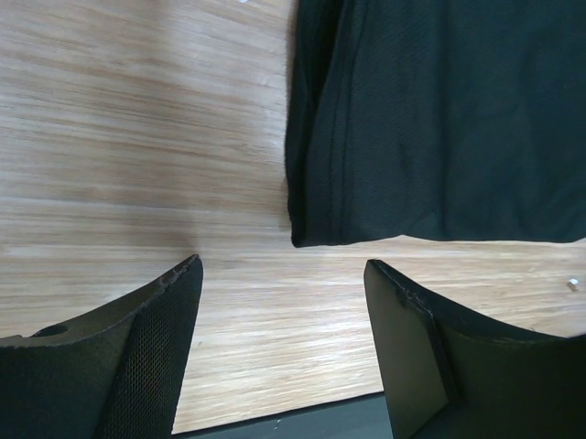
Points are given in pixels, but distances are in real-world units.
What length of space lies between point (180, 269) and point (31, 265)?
0.054 metres

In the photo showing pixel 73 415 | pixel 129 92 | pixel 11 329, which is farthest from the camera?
pixel 11 329

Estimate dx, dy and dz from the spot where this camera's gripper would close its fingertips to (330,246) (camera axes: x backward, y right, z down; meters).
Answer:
(-0.029, 0.021, -0.006)

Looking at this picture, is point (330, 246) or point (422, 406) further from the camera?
point (330, 246)

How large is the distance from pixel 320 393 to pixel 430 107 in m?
0.187

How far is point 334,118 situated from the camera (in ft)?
0.468

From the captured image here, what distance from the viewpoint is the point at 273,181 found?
0.149 metres

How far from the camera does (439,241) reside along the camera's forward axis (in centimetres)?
21.2

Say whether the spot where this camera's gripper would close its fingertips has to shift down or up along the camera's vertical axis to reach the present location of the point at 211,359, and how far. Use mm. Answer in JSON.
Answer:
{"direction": "down", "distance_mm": 53}

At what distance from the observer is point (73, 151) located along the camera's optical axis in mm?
116

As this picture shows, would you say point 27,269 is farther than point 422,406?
Yes

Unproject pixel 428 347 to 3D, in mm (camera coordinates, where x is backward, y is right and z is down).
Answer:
(-83, 31, 29)

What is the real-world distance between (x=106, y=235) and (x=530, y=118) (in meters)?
0.212

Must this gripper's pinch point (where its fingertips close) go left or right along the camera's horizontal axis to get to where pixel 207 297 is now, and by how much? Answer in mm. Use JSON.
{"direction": "left", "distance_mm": 36}

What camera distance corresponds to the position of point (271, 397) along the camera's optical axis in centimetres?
21.7

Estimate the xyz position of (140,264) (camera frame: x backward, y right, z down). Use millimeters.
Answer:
(-144, -61, 17)

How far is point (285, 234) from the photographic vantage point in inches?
6.47

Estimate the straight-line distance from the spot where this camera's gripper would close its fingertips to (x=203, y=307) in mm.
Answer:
47

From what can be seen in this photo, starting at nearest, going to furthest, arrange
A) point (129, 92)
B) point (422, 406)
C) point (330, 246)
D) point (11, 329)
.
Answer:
1. point (422, 406)
2. point (129, 92)
3. point (11, 329)
4. point (330, 246)

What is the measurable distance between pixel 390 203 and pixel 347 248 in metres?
0.032

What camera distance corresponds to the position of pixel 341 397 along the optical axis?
24.9 cm

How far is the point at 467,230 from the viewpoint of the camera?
205 millimetres

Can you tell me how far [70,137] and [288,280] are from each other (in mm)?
110

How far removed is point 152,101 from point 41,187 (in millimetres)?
46

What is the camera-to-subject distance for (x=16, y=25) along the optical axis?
0.318 ft

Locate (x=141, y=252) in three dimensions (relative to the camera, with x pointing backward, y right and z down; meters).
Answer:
(-0.141, -0.060, 0.012)

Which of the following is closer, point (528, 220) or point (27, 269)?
point (27, 269)
